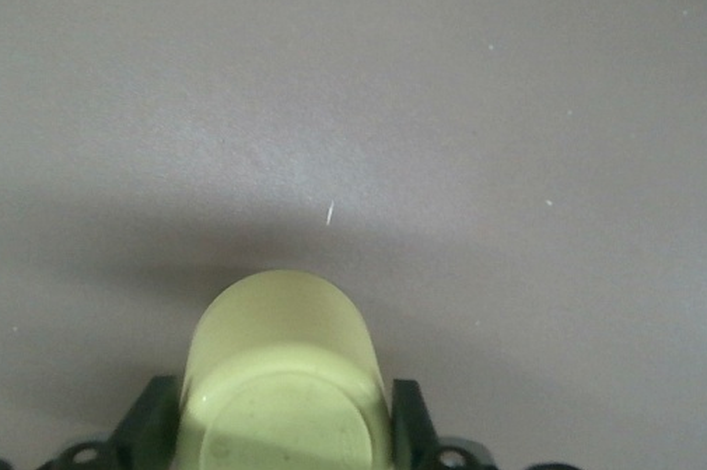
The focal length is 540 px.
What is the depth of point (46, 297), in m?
0.210
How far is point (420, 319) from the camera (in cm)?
22.5
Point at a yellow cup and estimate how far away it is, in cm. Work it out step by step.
Position in the image: (284, 452)
Edges: (182, 406), (385, 406)
Size in pixels = 385 - 182 = 203 px
Physical size ~ 5.2 cm
Depth = focal length * physical size / size in pixels = 540 * 5.2 / 203 = 13.8 cm
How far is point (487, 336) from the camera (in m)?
0.228
